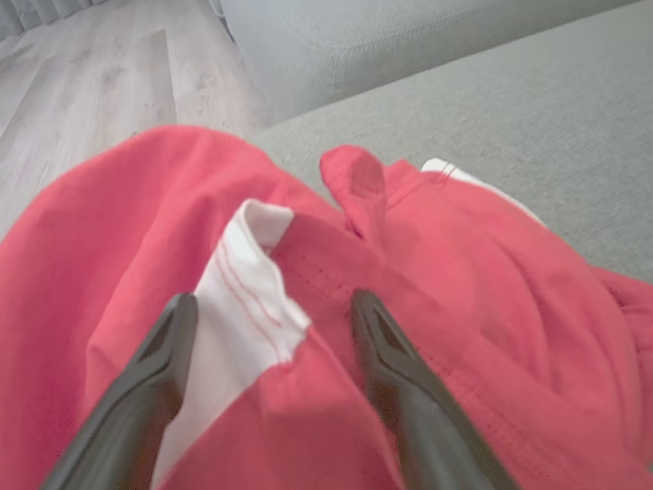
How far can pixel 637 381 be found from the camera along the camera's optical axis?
0.133m

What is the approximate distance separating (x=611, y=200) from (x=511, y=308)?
0.123m

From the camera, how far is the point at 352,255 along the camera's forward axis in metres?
0.100

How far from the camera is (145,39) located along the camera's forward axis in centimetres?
192.3

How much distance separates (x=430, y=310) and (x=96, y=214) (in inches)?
4.33

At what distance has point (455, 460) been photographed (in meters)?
0.064

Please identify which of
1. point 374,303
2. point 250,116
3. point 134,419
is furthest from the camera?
point 250,116

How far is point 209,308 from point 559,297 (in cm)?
12.4

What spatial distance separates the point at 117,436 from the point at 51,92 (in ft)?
6.995

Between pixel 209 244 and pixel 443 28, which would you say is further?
pixel 443 28

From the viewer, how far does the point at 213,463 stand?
85 millimetres

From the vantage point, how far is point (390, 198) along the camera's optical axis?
6.64 inches

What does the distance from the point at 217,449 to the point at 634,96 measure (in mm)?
320

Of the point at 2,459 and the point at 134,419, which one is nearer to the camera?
the point at 134,419

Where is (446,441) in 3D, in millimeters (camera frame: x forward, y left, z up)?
(67, -20, -33)

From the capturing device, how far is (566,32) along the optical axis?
1.221 ft

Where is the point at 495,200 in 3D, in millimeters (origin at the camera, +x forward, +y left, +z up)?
(191, -75, 20)

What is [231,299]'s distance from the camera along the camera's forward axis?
79 millimetres

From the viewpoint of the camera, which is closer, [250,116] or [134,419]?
[134,419]

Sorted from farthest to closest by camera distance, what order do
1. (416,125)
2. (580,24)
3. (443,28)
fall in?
(443,28), (580,24), (416,125)

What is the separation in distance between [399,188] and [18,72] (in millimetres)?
2717

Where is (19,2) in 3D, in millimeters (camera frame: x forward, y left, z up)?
(2655, 2215, 1787)

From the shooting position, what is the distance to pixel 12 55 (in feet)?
7.632
